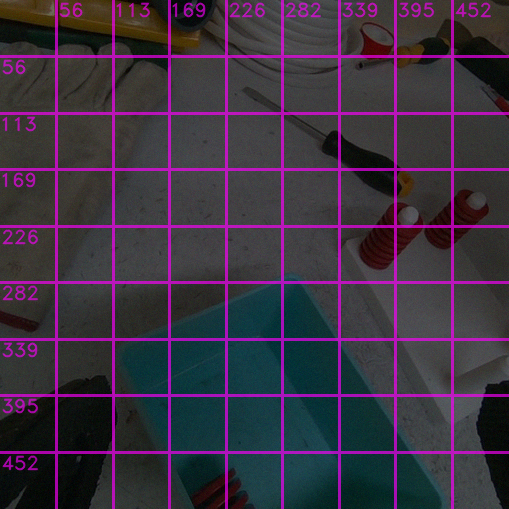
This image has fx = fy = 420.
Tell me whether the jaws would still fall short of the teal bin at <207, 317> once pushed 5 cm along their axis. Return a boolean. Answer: True
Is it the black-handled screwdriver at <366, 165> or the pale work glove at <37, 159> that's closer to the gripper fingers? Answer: pale work glove
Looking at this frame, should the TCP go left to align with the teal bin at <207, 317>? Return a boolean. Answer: True
